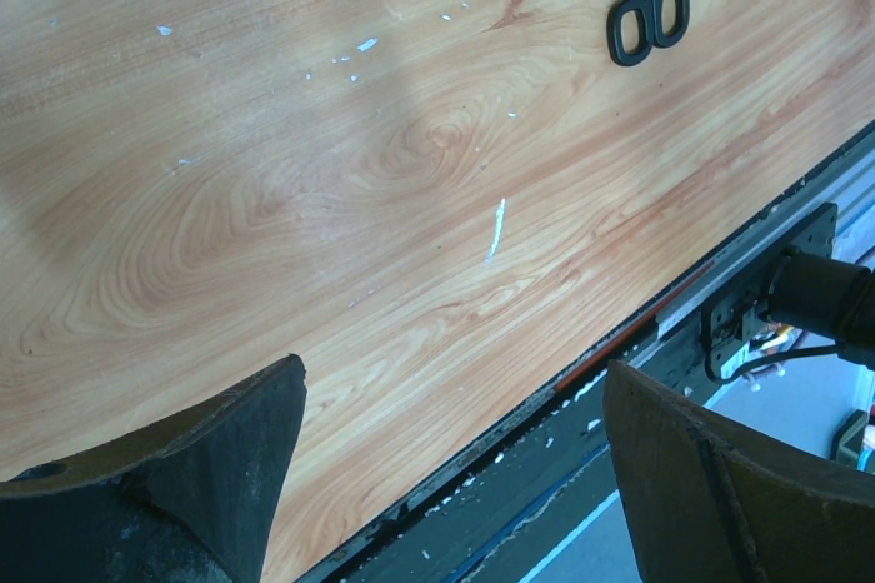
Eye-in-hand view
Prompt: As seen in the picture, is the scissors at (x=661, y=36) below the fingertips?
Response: No.

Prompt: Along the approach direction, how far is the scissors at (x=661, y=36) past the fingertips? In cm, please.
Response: About 22.0 cm along the axis.

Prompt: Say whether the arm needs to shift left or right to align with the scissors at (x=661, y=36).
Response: I'm going with right.

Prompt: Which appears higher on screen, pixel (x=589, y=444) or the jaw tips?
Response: In the frame, the jaw tips appear higher than pixel (x=589, y=444).

